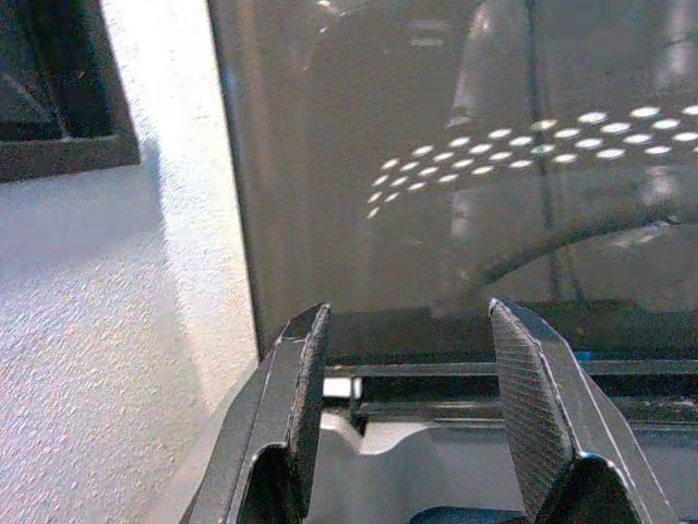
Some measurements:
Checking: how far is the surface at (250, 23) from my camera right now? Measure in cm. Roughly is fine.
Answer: 25 cm
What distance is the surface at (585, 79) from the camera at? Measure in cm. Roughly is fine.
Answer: 23 cm
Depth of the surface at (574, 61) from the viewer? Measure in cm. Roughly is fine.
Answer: 23 cm
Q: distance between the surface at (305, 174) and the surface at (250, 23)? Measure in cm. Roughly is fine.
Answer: 9 cm
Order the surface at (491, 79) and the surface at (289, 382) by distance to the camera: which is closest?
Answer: the surface at (289, 382)
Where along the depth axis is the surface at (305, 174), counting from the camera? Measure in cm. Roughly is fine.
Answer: 27 cm
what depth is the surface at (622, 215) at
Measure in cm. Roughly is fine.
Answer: 25 cm
